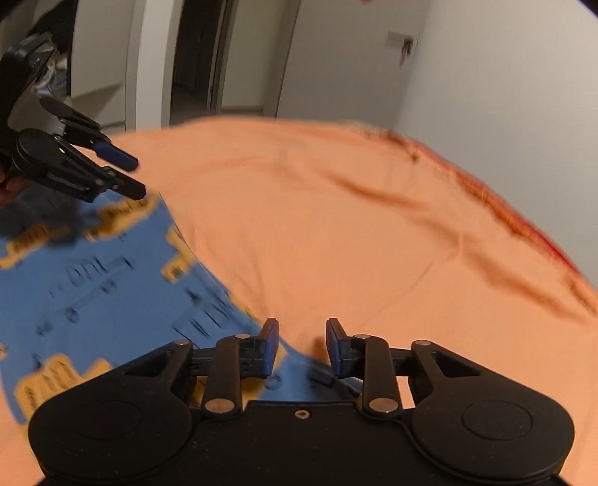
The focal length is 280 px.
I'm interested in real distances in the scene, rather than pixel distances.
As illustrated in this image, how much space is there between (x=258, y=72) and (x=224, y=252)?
3.188 meters

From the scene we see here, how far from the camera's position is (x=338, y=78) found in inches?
59.92

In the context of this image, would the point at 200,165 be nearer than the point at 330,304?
No

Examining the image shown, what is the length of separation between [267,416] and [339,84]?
6.210 feet

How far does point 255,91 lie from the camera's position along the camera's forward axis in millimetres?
2774

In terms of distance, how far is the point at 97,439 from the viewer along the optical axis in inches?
1.41

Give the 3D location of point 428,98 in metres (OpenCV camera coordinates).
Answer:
(0.736, -0.947, 1.349)

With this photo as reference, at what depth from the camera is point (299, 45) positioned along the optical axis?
149.5 centimetres

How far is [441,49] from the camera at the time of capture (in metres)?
1.144

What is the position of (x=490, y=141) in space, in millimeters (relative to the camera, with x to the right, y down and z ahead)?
(1004, -631, 1173)

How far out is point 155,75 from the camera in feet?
3.852

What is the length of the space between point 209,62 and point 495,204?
333.6 centimetres

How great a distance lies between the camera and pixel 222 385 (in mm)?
66

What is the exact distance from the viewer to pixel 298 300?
0.213m

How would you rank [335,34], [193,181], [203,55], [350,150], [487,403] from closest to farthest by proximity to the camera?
1. [487,403]
2. [193,181]
3. [350,150]
4. [335,34]
5. [203,55]

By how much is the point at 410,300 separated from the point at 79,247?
0.311m

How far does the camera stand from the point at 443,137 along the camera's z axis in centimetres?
138.2

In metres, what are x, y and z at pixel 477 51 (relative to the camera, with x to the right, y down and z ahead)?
(0.957, -1.140, 0.997)

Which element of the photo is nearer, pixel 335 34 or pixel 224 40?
pixel 335 34

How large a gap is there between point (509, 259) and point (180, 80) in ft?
14.598

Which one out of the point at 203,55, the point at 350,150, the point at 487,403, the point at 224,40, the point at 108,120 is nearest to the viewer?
the point at 487,403

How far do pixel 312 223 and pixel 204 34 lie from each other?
3.698 m

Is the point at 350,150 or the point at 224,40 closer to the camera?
the point at 350,150
